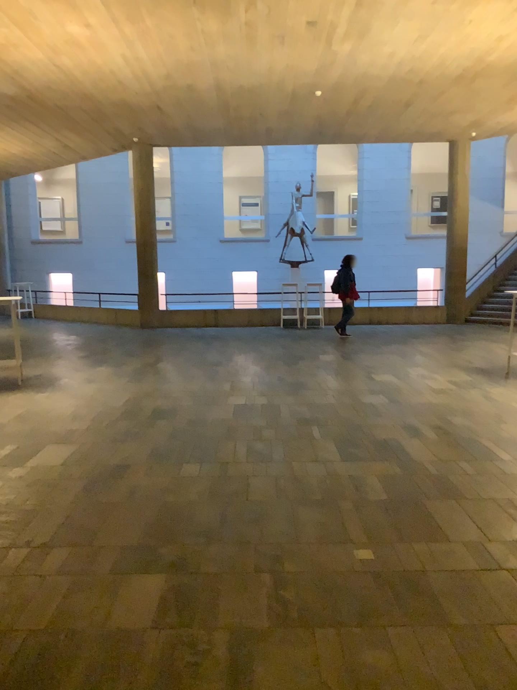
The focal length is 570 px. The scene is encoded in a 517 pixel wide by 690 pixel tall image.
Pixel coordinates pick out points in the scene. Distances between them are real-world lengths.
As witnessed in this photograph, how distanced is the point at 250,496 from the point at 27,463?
1915 mm

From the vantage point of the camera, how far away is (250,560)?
2998mm

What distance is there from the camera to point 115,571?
2.90 meters

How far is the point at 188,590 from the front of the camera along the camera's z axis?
8.94ft

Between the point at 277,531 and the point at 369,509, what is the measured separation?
0.66m

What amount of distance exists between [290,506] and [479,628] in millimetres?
1444

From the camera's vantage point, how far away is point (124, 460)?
15.0ft

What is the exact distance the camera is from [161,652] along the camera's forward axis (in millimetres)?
2301

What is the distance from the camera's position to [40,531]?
3.39m

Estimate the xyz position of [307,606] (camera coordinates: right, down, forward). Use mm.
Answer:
(225, 1221, 2594)

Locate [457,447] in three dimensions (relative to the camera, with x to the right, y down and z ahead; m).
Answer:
(1.69, 0.93, 4.82)

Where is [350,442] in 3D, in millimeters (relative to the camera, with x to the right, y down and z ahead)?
(808, 912, 4980)

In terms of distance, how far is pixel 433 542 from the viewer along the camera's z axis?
3.19m

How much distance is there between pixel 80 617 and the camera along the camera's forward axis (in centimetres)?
253

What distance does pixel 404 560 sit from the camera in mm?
2986
